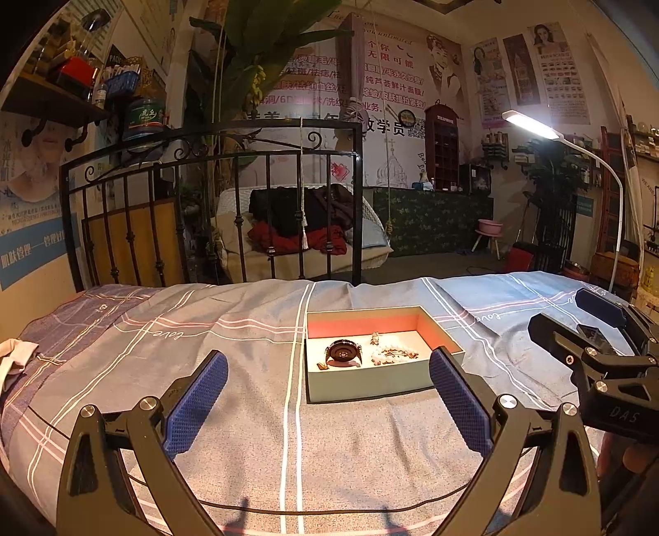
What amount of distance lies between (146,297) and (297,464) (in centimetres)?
56.3

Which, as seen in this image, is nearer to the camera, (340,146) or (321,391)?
(321,391)

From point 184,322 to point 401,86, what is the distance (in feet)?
11.171

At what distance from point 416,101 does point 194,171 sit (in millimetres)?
2754

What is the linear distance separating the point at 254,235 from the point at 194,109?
1.594 meters

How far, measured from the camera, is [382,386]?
27.3 centimetres

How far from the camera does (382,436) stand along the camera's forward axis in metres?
0.217

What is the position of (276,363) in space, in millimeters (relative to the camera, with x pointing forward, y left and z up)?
(335, 73, -120)

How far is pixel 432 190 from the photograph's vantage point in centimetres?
260.1

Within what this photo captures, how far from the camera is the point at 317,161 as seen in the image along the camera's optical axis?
247.8 centimetres

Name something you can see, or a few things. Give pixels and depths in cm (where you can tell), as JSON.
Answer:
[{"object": "grey-blue striped cover", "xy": [165, 351], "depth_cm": 33.7}, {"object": "beaded bracelet", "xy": [393, 355]}, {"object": "open pale green box", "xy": [371, 386], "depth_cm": 27.1}, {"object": "black iron footboard", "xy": [237, 221], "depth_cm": 83.9}, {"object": "dark watch", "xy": [344, 353], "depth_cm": 33.7}]

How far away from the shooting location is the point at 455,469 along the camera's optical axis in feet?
0.523

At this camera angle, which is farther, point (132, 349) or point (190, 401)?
point (132, 349)

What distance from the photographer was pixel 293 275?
1428 mm

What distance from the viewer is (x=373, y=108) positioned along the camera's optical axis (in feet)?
8.022

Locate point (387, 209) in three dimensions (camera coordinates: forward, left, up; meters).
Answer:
(2.437, -0.587, 0.683)

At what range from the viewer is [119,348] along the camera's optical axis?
323 millimetres

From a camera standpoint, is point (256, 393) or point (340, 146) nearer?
point (256, 393)
